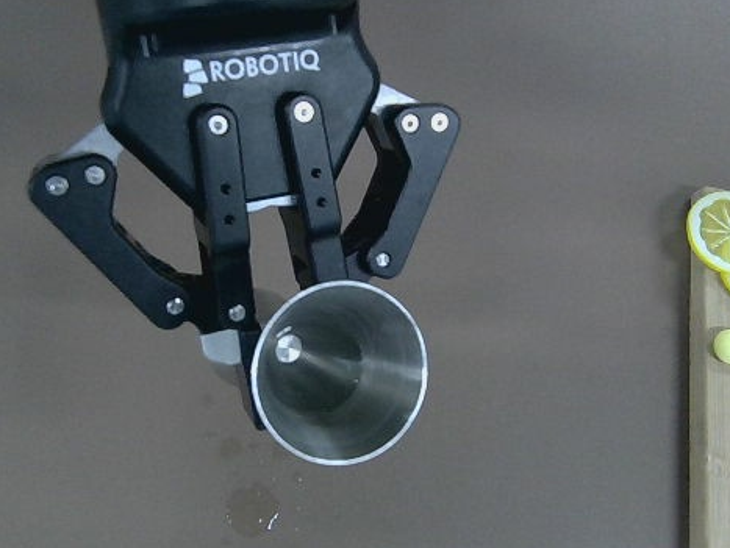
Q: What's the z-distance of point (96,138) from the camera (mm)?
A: Estimated at 203 millimetres.
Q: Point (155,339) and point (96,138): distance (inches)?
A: I'd say 9.8 inches.
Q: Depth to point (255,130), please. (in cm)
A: 21.1 centimetres, roughly.
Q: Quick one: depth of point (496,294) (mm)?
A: Somewhere near 473 millimetres.
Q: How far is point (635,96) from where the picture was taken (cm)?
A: I'd estimate 53.0 centimetres.
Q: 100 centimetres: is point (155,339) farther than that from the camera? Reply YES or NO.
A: NO
